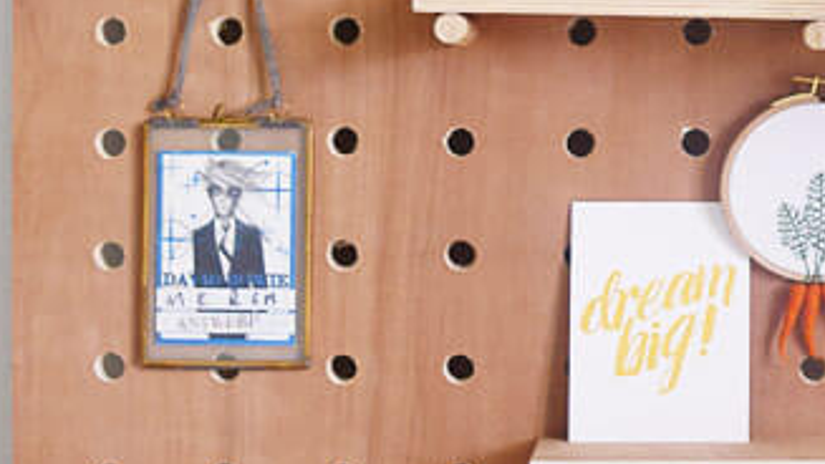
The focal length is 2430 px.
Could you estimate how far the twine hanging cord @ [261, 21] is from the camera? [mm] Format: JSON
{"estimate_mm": 1432}
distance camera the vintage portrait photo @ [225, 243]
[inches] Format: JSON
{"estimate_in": 56.4}
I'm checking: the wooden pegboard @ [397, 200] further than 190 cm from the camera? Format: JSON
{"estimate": false}
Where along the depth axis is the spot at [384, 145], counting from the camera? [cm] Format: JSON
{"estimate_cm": 143.7}
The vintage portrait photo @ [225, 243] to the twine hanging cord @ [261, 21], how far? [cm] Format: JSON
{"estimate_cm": 13.2}
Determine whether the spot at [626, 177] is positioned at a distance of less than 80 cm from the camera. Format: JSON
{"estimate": false}
